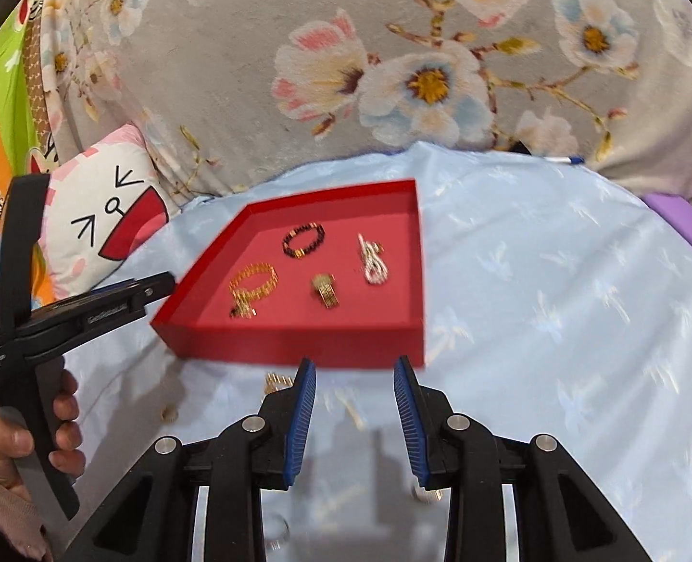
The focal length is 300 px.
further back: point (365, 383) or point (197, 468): point (365, 383)
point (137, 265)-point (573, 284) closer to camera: point (573, 284)
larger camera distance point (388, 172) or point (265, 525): point (388, 172)
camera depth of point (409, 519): 4.8 inches
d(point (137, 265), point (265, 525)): 21.0 inches
